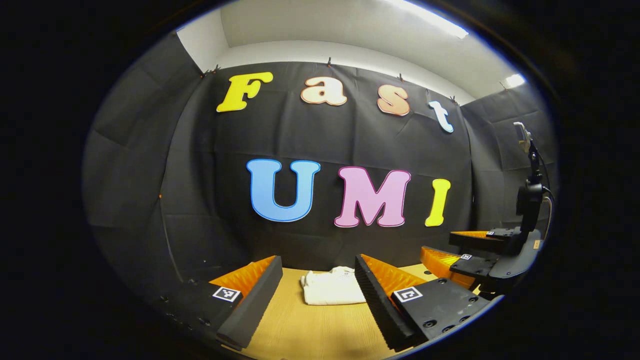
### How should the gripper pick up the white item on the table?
Lower the open jaws around a raised fold, close them gently and lift slowly.

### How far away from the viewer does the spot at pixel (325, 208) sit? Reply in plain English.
The camera is 72.0 centimeters from the spot at pixel (325, 208).

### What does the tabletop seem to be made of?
Light-coloured wood

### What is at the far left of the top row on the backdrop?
A yellow letter F

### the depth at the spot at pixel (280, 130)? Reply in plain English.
About 71.5 centimeters.

